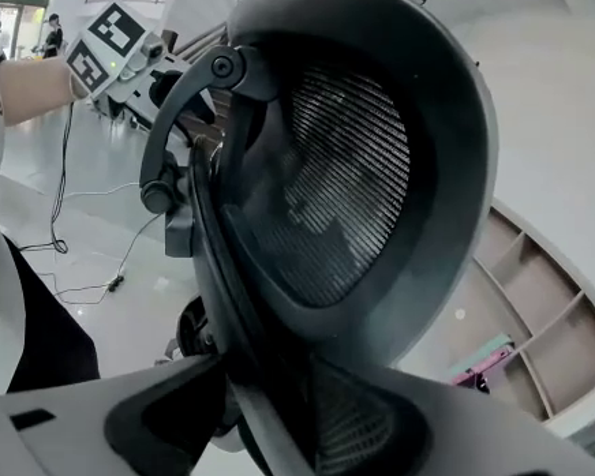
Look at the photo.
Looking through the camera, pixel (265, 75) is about 20.6 centimeters away.
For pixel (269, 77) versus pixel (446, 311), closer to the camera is pixel (269, 77).
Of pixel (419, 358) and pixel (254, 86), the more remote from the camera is pixel (419, 358).
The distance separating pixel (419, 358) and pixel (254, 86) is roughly 89.3 centimeters.
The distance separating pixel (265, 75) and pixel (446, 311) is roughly 109.3 centimeters.
